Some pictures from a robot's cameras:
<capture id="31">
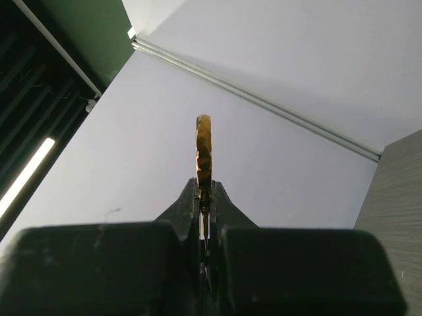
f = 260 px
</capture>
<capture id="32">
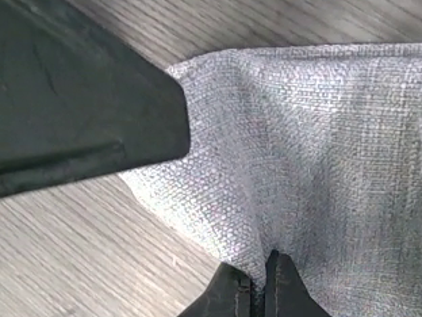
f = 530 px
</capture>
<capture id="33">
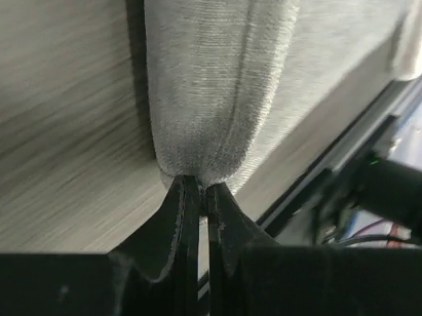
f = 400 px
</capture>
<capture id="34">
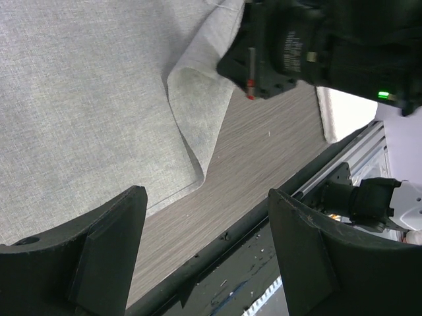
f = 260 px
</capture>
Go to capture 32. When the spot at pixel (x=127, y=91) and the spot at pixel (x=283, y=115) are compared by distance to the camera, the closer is the spot at pixel (x=127, y=91).
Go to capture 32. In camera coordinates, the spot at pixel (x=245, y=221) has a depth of 5.0 inches.
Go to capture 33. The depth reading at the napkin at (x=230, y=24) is 5.7 inches.
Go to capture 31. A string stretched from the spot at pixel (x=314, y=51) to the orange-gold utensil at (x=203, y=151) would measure 23.5 inches.
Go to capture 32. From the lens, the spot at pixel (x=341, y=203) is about 5.3 inches away.
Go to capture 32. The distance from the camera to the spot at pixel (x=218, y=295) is 4.1 inches.
